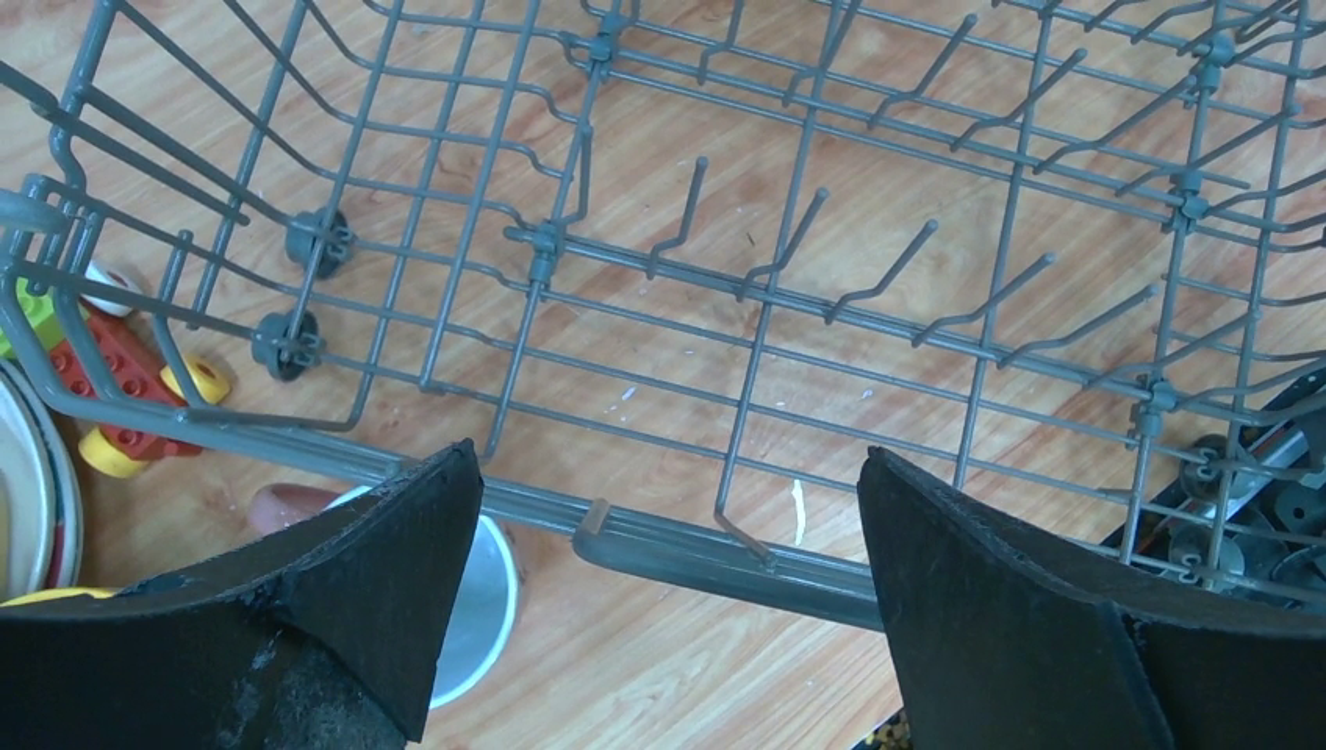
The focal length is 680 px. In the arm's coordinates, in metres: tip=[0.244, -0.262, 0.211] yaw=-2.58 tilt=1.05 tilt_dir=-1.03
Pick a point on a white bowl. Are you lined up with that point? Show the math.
White bowl: pixel (480, 624)
Spot straight below the gripper: (656, 477)
Error right in the picture ~ -0.065 m
Error up in the picture ~ -0.056 m
Picture right, in the arm's axes = (cos(yaw), sin(yaw)) = (cos(-2.58), sin(-2.58)) = (-0.846, -0.533)
Picture up, in the arm's axes = (-sin(yaw), cos(yaw)) = (0.533, -0.846)
Move = error right * picture right + error up * picture up = -0.065 * (-0.846, -0.533) + (-0.056) * (0.533, -0.846) = (0.025, 0.082) m
New position = tip + move = (0.244, -0.262) + (0.025, 0.082) = (0.269, -0.180) m
Length of the move = sqrt(0.025**2 + 0.082**2) = 0.086 m
Lined up (within 0.02 m)? 0.086 >= 0.02, so no
